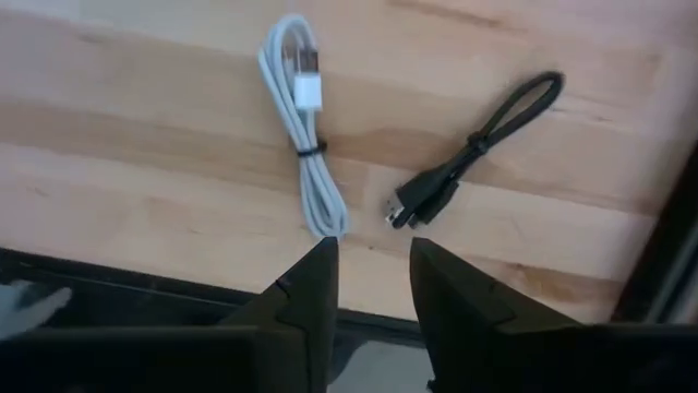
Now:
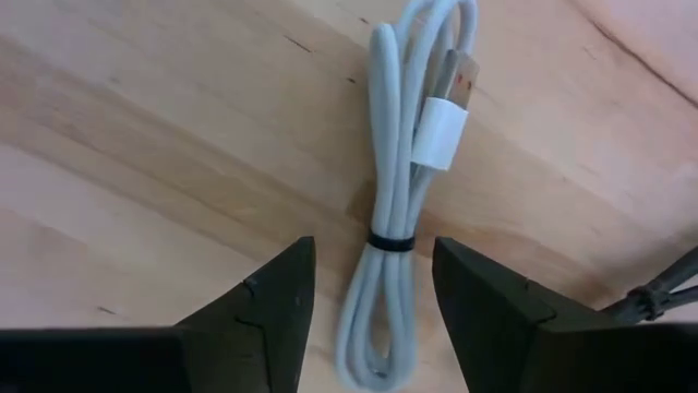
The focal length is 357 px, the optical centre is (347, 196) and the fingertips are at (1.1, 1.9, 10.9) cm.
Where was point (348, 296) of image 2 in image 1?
[301, 190]
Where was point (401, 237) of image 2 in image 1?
[309, 147]
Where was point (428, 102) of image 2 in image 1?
[293, 79]
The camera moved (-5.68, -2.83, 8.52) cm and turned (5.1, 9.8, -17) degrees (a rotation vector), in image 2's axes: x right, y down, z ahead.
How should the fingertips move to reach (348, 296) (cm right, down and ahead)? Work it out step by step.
Same point in image 1: (301, 190)
Lens distortion: small
With the camera's turn undone = (301, 190) rotated by (-5.1, -9.8, 17) degrees = (237, 199)
Parallax in x = 237 - 348 = -111 px
Pixels from centre = 237 - 347 = -110 px
Depth = (focal length × move right - pixels from centre × move ahead) / parallax = (357 × (-5.68) - (-110) × 8.52) / (-111) = (-2027.76 - (-937.2)) / (-111) = -1090.56 / (-111) = 9.8 cm
Right of the camera = (x - centre x) × depth / focal length = (348 - 347) × 9.8 / 357 = 0.0 cm
Down from the camera = (y - centre y) × depth / focal length = (296 - 196) × 9.8 / 357 = 2.7 cm
Offset = (right, down, depth) - fingertips = (0.0, 2.7, 9.8) - (1.1, 1.9, 10.9) = (-1.1, 0.8, -1.1) cm
Between the fingers? yes
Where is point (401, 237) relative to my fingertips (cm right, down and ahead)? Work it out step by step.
Same point in image 1: (309, 147)
Lens distortion: small
With the camera's turn undone = (309, 147) rotated by (-5.1, -9.8, 17) degrees = (259, 159)
Parallax in x = 259 - 401 = -142 px
Pixels from centre = 259 - 347 = -88 px
Depth = (focal length × move right - pixels from centre × move ahead) / parallax = (357 × (-5.68) - (-88) × 8.52) / (-142) = (-2027.76 - (-749.76)) / (-142) = -1278 / (-142) = 9.0 cm
Right of the camera = (x - centre x) × depth / focal length = (401 - 347) × 9.0 / 357 = 1.4 cm
Down from the camera = (y - centre y) × depth / focal length = (237 - 196) × 9.0 / 357 = 1.0 cm
Offset = (right, down, depth) - fingertips = (1.4, 1.0, 9.0) - (1.1, 1.9, 10.9) = (0.3, -0.9, -1.9) cm
Between the fingers? maybe
